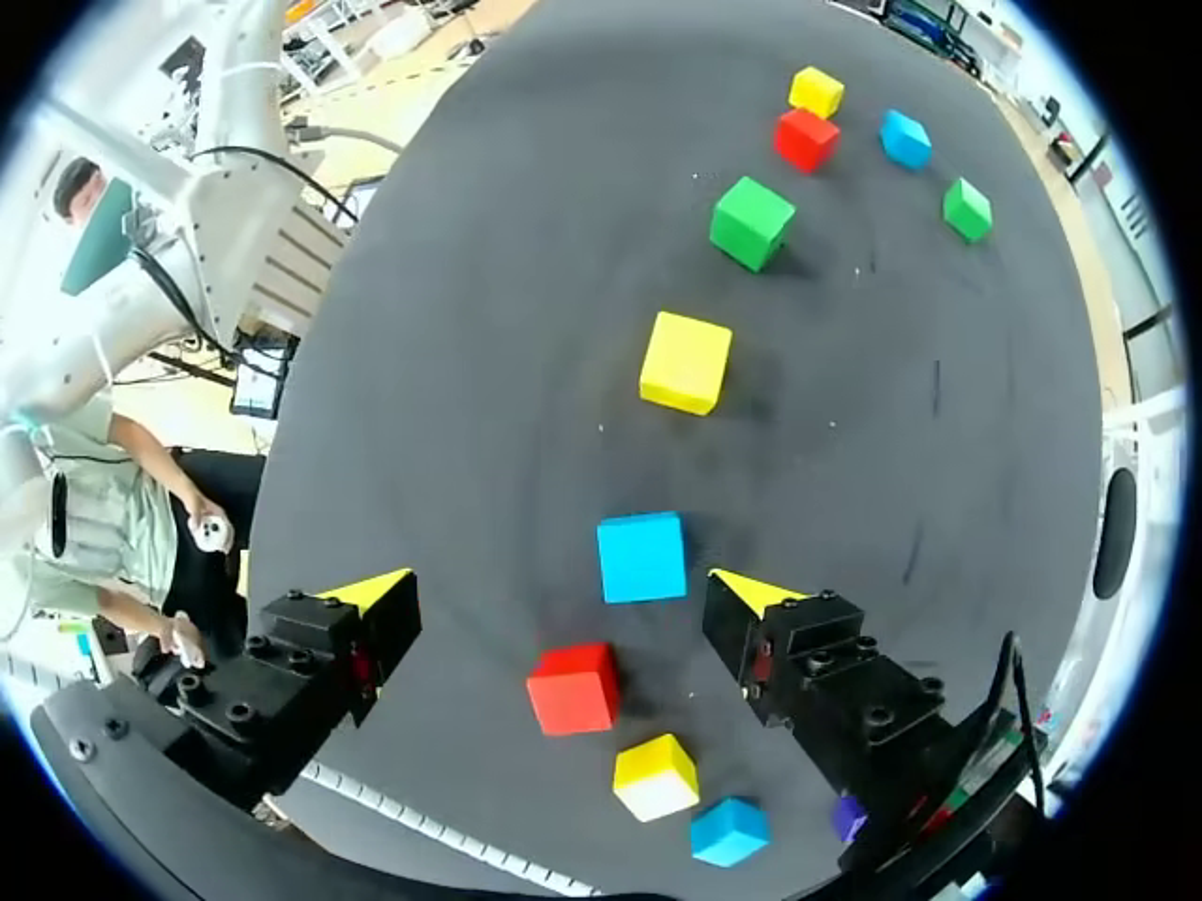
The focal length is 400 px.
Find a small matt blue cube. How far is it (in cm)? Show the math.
Pixel: (641, 549)
Edge pixels: (599, 562), (682, 553)
Size in pixels = sqrt((682 - 599)^2 + (562 - 553)^2) = 83 px
Real size ≈ 2.9 cm
Distance from the camera = focal length * real size / size in pixels = 400 * 2.9 / 83 = 14.0 cm
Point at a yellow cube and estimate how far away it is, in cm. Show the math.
Pixel: (690, 348)
Edge pixels: (646, 353), (724, 374)
Size in pixels = sqrt((724 - 646)^2 + (374 - 353)^2) = 81 px
Real size ≈ 3.0 cm
Distance from the camera = focal length * real size / size in pixels = 400 * 3.0 / 81 = 14.8 cm
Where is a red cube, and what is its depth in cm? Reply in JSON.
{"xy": [573, 680], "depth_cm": 13.2}
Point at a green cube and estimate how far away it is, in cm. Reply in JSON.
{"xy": [754, 216], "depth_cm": 14.3}
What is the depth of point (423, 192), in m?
0.215
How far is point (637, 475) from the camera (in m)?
0.168
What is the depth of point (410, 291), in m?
0.204
